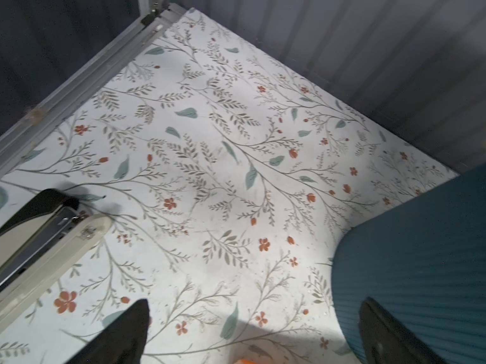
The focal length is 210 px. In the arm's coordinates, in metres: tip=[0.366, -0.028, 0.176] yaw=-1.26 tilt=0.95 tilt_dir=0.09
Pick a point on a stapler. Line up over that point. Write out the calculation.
Stapler: pixel (25, 249)
Spot straight below the gripper: (207, 305)
Gap right in the picture ≈ -0.164 m
Gap up in the picture ≈ 0.042 m
Picture right, in the arm's axes = (cos(yaw), sin(yaw)) = (cos(-1.26), sin(-1.26)) = (0.306, -0.952)
Picture up, in the arm's axes = (-sin(yaw), cos(yaw)) = (0.952, 0.306)
Move = gap right · picture right + gap up · picture up = -0.164 · (0.306, -0.952) + 0.042 · (0.952, 0.306) = (-0.010, 0.169) m
Target = tip + move = (0.366, -0.028) + (-0.010, 0.169) = (0.356, 0.141) m
Length of the move = √((-0.010)² + 0.169²) = 0.169 m
Lined up before moving (within 0.02 m)? 0.169 ≥ 0.02, so no
